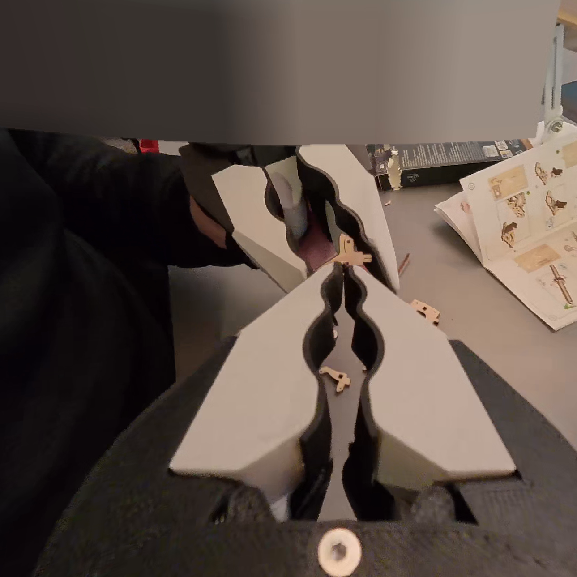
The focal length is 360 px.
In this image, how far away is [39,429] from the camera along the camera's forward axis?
0.198 metres

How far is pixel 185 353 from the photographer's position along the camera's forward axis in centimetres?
33.9

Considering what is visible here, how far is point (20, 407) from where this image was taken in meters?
0.196

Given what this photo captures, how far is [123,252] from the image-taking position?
1.169ft

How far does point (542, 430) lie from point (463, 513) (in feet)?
0.082

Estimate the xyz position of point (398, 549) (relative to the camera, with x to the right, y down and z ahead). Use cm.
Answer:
(1.5, 3.6, 4.6)

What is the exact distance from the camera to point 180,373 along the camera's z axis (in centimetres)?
32.6

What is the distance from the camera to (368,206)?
16.6cm

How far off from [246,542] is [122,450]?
32mm

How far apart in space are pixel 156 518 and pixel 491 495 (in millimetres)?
54

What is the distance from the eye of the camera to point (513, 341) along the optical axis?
0.890 feet

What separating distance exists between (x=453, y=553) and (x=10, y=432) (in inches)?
8.15

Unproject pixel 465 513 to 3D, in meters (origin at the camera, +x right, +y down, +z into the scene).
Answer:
(0.029, 0.037, 0.053)

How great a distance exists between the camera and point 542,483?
54 mm

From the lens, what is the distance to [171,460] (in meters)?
0.068

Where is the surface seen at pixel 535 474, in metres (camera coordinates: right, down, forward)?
(0.044, 0.033, 0.056)

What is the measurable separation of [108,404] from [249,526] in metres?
0.218
